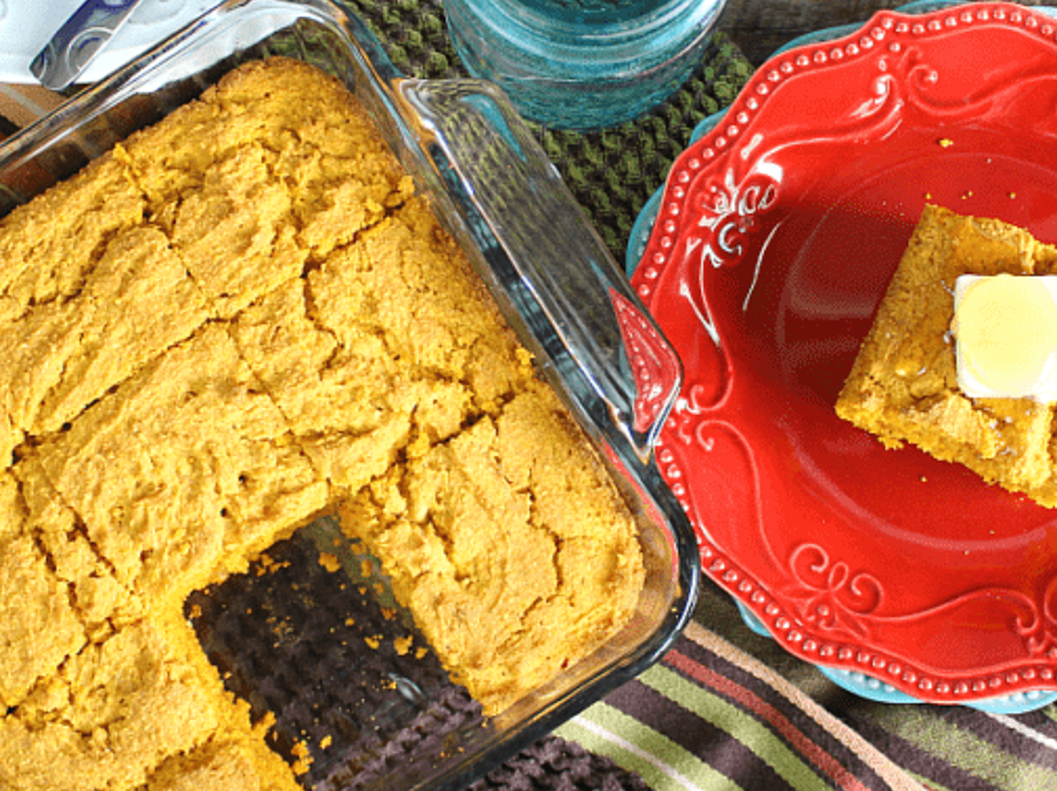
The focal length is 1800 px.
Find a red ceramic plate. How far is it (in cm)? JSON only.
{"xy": [821, 281], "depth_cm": 55.3}
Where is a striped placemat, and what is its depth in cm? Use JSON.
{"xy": [725, 718], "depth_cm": 56.4}
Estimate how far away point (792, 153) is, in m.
0.54
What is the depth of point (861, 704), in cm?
56.8
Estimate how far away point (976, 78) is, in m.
0.54
